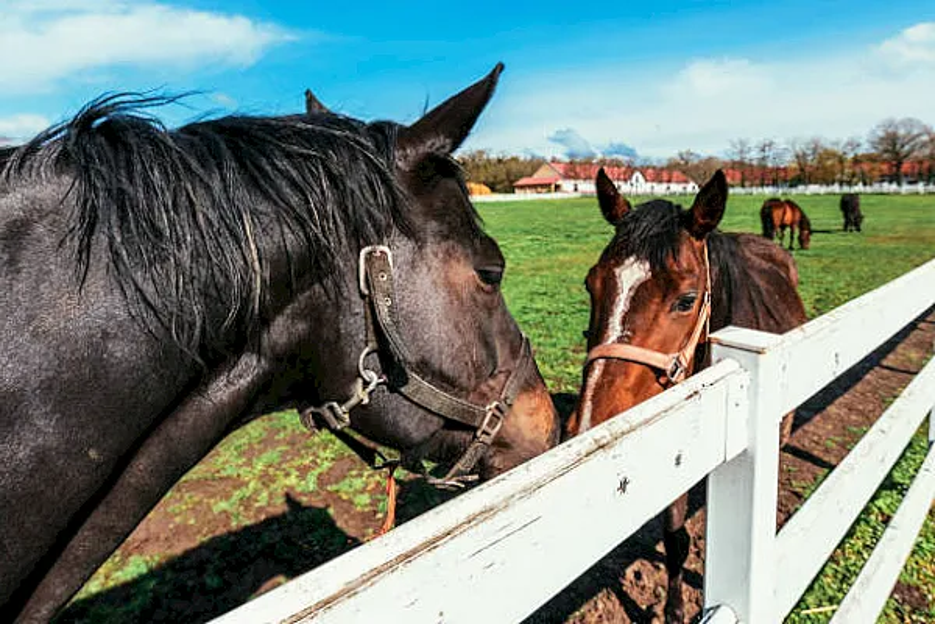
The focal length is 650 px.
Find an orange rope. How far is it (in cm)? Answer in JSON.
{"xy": [390, 504], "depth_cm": 127.7}
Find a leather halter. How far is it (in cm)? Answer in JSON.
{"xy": [410, 379], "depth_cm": 104.6}
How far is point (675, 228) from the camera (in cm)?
156.8
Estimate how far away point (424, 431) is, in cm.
111.3
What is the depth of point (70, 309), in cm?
79.1
